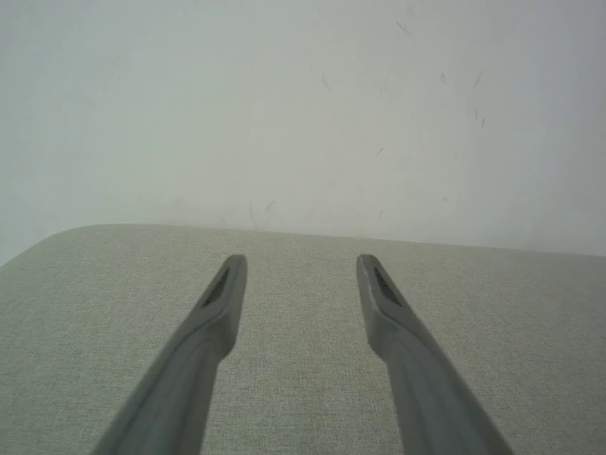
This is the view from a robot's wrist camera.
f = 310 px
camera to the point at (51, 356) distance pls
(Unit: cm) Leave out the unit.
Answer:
25.6
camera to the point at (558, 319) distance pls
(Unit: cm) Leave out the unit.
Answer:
33.7
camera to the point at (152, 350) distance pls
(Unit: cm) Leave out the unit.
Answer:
25.6
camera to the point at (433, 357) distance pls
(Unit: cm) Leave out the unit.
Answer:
7.2
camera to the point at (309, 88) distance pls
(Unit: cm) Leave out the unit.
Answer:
53.1
